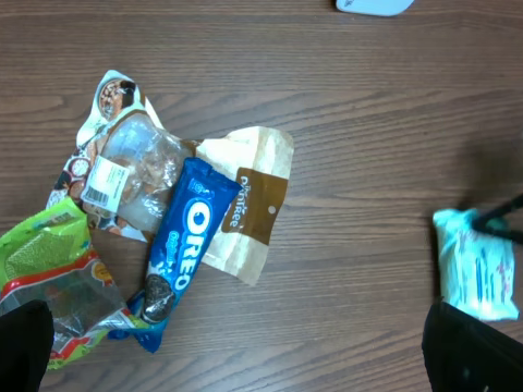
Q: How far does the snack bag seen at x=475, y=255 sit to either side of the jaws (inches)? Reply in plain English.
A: The lateral move that lines the hand up with the snack bag seen at x=475, y=255 is 11 inches to the right.
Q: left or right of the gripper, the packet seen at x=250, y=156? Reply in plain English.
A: To grasp the packet seen at x=250, y=156, the jaws have to slide right.
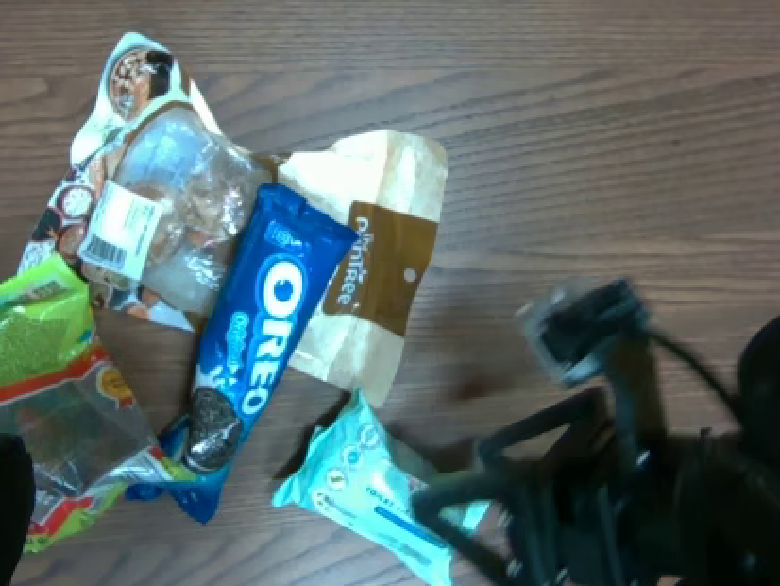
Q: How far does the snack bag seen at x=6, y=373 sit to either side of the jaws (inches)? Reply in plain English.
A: The lateral move that lines the hand up with the snack bag seen at x=6, y=373 is 7 inches to the left.
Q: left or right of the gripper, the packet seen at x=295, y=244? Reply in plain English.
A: To grasp the packet seen at x=295, y=244, the jaws have to slide left.
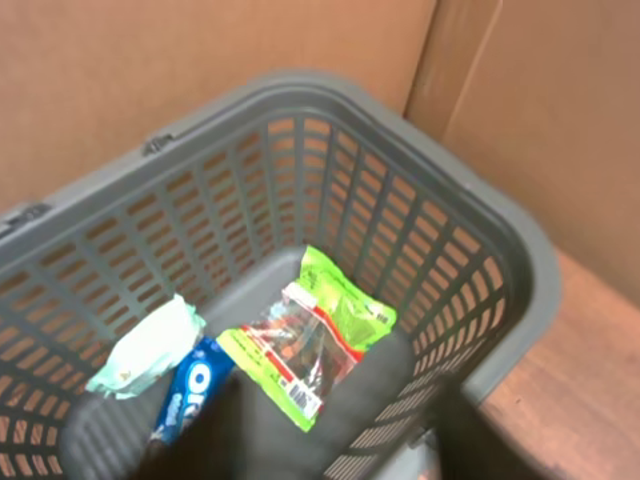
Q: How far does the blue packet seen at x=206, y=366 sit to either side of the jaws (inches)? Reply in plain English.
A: The lateral move that lines the hand up with the blue packet seen at x=206, y=366 is 5 inches to the left.
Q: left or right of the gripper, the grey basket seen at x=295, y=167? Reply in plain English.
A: To grasp the grey basket seen at x=295, y=167, the jaws have to slide left.
